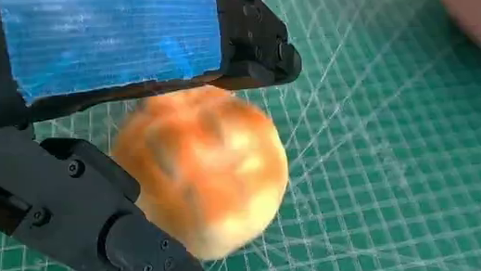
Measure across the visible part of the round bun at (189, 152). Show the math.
Physical size ≈ 6.1 cm
Edge pixels: (136, 109), (273, 219)
Size in the image = √((273 − 136)² + (219 − 109)²) = 176 px
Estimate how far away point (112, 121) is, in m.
0.19
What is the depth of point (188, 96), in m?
0.13
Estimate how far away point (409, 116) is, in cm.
20.0
